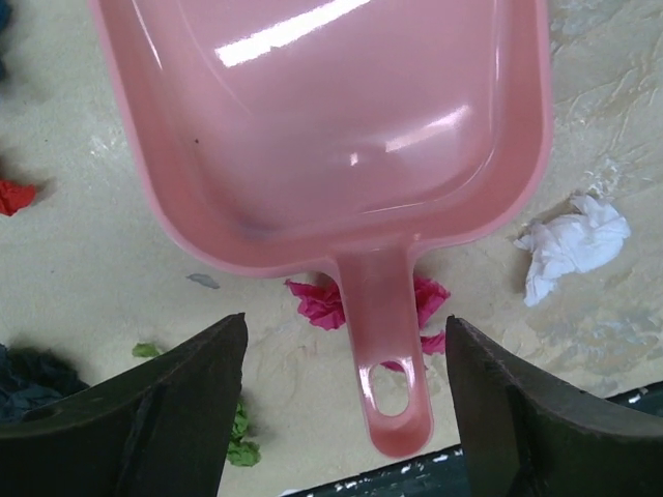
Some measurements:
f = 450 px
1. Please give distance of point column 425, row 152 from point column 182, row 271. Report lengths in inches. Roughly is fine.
~5 inches
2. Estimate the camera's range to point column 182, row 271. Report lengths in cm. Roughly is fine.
~21 centimetres
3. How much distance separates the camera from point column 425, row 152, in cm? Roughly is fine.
~18 centimetres
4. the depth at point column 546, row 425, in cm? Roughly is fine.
~7 centimetres
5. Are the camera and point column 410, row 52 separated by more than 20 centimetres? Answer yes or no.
no
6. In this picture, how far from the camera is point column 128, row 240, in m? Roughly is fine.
~0.20 metres
